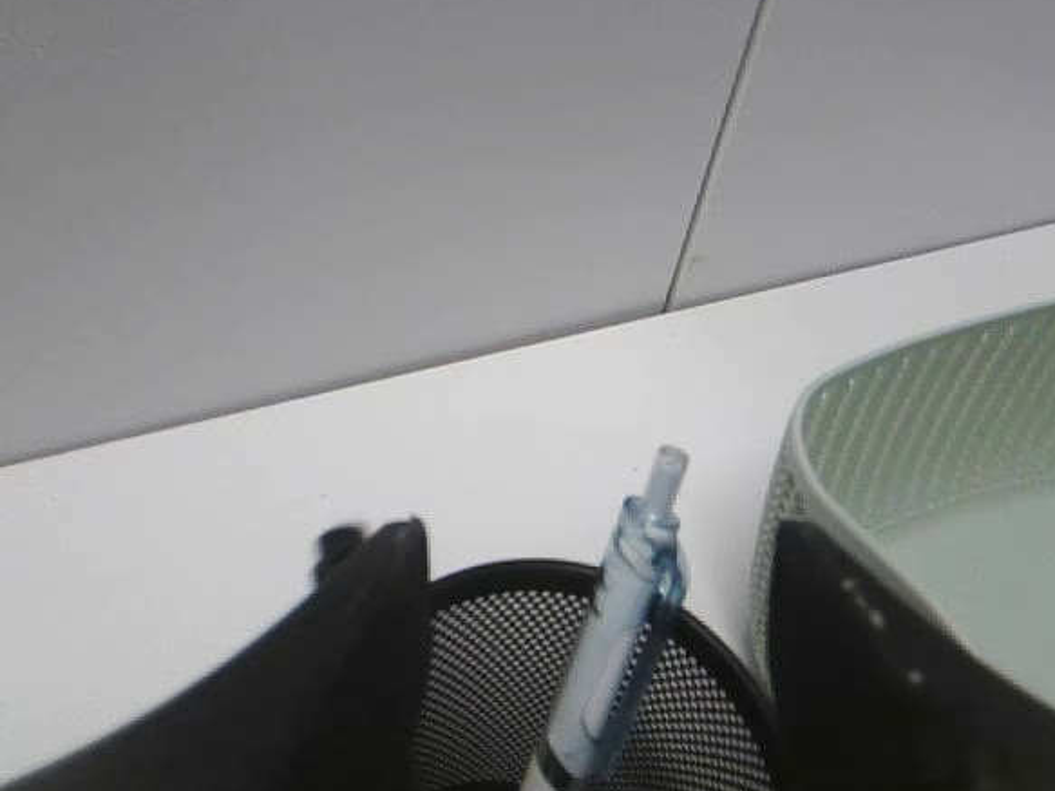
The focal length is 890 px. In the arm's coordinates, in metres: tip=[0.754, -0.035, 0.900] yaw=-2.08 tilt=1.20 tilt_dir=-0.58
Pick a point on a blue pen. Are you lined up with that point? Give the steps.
Blue pen: pixel (625, 661)
Where the gripper would land if it went straight down: (536, 774)
Offset right in the picture: about 0.013 m
Offset up in the picture: about 0.014 m
Picture right, in the arm's axes = (cos(yaw), sin(yaw)) = (cos(-2.08), sin(-2.08)) = (-0.487, -0.873)
Picture up, in the arm's axes = (-sin(yaw), cos(yaw)) = (0.873, -0.487)
Move = offset right * picture right + offset up * picture up = 0.013 * (-0.487, -0.873) + 0.014 * (0.873, -0.487) = (0.006, -0.018) m
Target = tip + move = (0.754, -0.035) + (0.006, -0.018) = (0.760, -0.053) m
Length of the move = sqrt(0.006^2 + (-0.018)^2) = 0.019 m
Lined up (within 0.02 m)? 0.019 < 0.02, so yes
